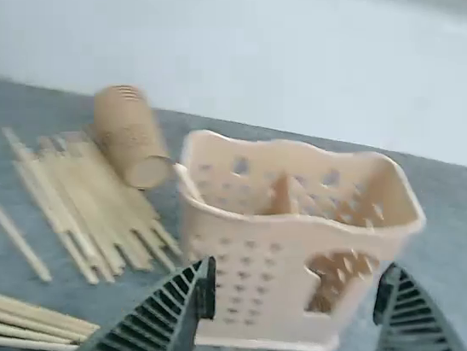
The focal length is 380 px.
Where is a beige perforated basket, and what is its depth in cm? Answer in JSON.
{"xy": [298, 235], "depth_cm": 22.9}
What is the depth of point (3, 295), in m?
0.32
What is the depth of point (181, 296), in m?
0.10
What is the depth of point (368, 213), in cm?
29.8
